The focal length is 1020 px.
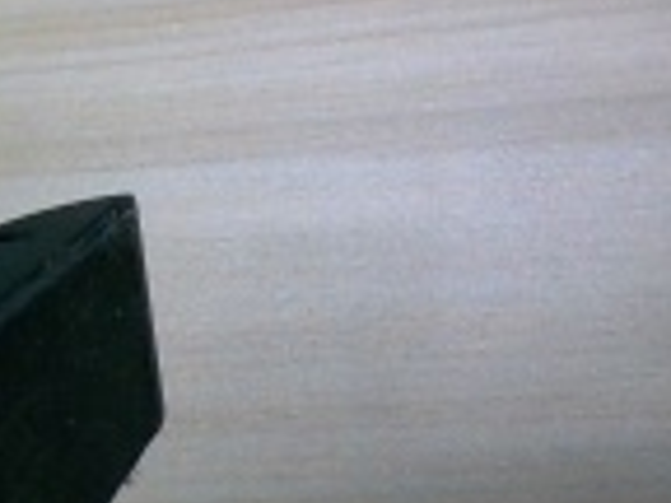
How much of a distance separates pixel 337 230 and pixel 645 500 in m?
0.06

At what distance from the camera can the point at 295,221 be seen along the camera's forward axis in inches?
5.69

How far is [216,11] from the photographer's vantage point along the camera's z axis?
0.16 m

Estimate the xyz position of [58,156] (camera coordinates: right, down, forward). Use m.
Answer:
(-0.038, -0.014, 0.157)

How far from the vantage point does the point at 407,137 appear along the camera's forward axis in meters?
0.15

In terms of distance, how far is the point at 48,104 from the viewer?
0.527 feet

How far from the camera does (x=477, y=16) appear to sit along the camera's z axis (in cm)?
15.0

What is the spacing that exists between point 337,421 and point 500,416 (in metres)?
0.02

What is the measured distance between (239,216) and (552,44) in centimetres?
5.1

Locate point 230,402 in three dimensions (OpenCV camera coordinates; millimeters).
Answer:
(-13, 19, 137)

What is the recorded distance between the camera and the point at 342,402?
0.438ft

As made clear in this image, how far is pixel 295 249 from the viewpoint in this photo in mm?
143

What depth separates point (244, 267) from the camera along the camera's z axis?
0.471ft

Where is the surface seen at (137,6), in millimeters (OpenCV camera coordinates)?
(-29, -37, 164)

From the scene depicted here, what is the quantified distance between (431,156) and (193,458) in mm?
51

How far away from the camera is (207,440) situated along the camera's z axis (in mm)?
136
